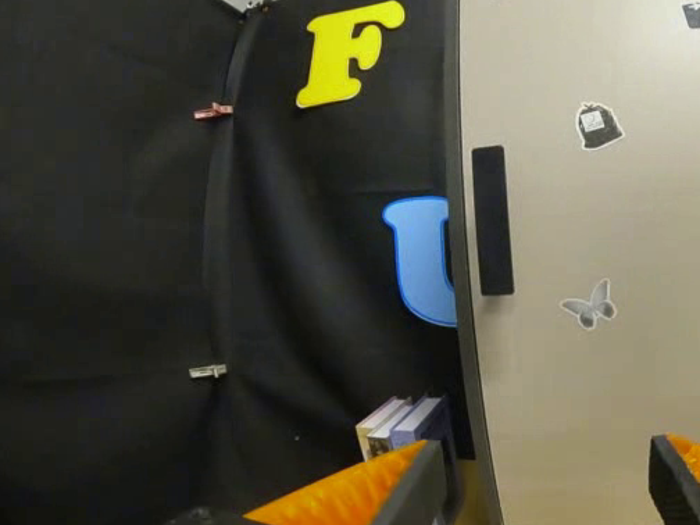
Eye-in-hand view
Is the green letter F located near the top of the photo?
The letter F is yellow, not green.
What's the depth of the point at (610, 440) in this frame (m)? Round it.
0.34
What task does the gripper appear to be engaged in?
The gripper appears to be opening or closing a pale door.
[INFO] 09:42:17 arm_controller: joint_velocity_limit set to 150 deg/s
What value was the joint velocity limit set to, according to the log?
150 deg/s
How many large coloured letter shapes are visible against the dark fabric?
There are two large letter shapes visible.
